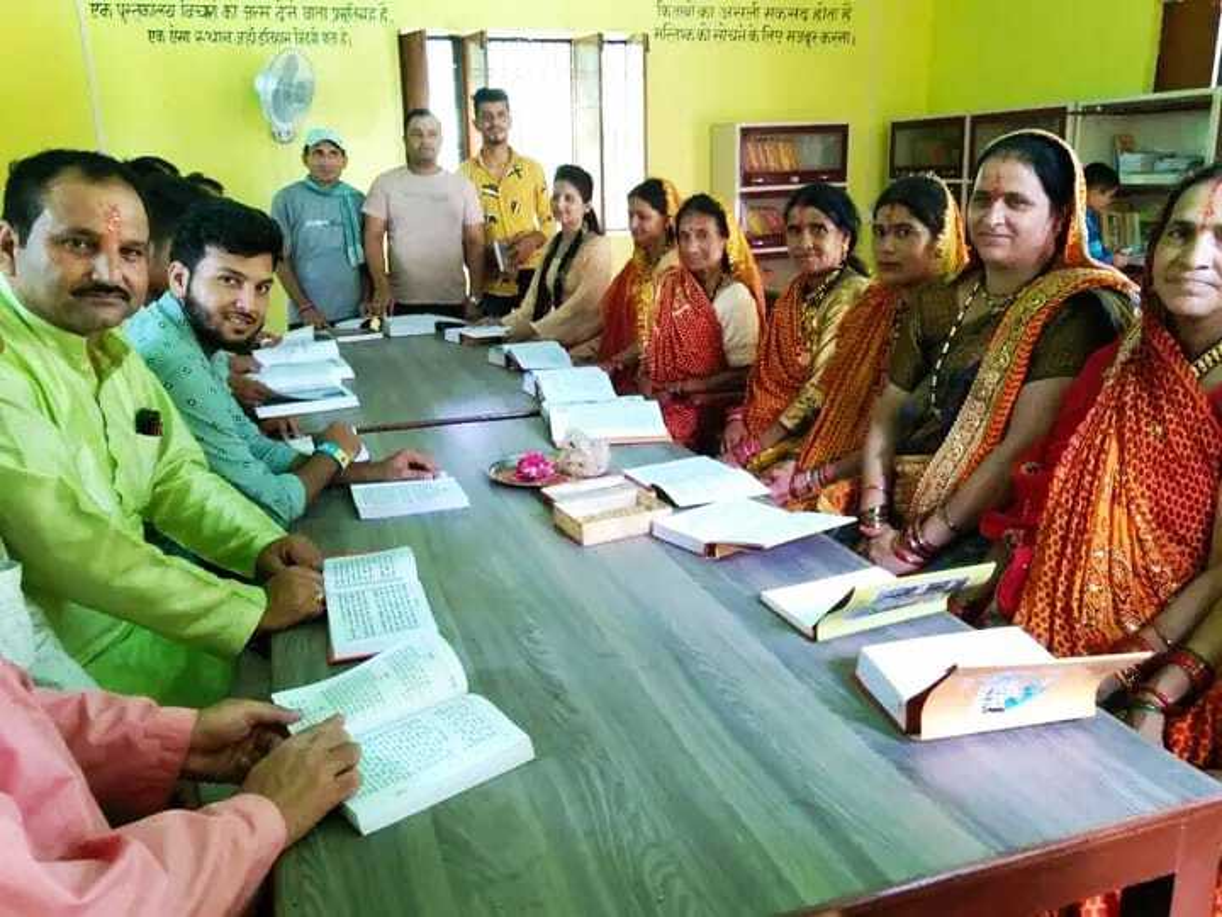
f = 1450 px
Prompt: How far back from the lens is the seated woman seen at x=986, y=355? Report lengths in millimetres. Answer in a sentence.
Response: The depth of the seated woman seen at x=986, y=355 is 2724 millimetres.

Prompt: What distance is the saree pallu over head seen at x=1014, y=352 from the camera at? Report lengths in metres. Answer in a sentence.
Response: The distance from the camera to the saree pallu over head seen at x=1014, y=352 is 2.666 metres.

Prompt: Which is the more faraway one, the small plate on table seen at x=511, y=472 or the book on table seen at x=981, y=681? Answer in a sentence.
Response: From the camera's viewpoint, the farther of the small plate on table seen at x=511, y=472 and the book on table seen at x=981, y=681 is the small plate on table.

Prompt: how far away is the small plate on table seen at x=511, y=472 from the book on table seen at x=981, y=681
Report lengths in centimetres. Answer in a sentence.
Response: A straight line from the book on table seen at x=981, y=681 to the small plate on table seen at x=511, y=472 would be 113.3 centimetres long.

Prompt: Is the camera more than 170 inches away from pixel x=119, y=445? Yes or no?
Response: no

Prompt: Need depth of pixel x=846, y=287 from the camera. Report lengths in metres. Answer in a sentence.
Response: The distance from the camera to pixel x=846, y=287 is 3.386 metres.

